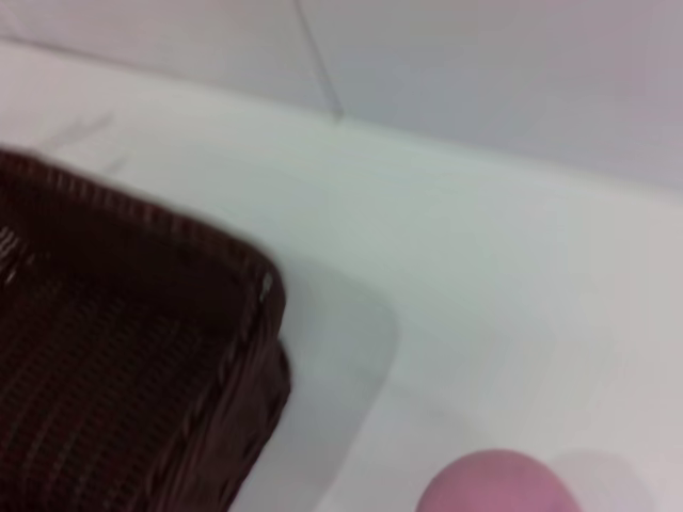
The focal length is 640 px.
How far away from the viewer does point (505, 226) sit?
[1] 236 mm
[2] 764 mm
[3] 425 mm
3
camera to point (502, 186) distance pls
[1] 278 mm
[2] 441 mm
2
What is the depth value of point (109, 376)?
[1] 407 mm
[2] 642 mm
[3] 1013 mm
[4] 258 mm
1
